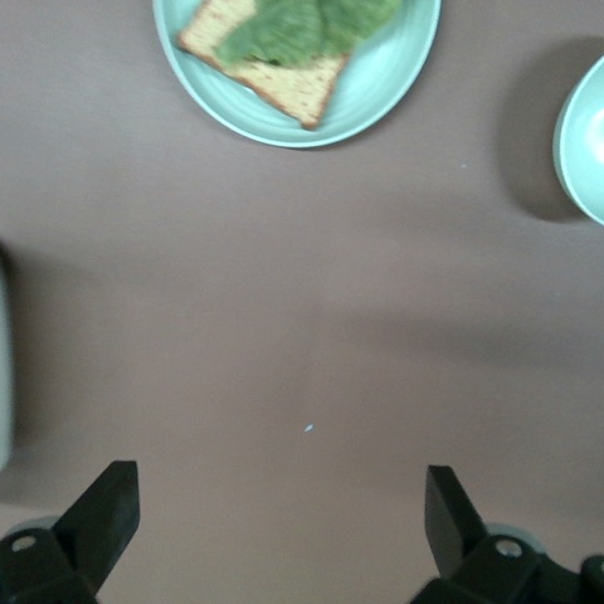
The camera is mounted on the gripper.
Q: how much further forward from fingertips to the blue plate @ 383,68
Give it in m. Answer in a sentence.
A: Counting only the direction the gripper points, the blue plate @ 383,68 is ahead of the jaw tips by 0.217 meters.
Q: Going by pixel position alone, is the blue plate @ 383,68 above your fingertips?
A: Yes.
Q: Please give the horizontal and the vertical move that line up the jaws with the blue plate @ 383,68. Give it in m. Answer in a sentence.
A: Pointing the fingers straight at the blue plate @ 383,68 calls for a shift of 0.062 meters to the right and 0.222 meters up.
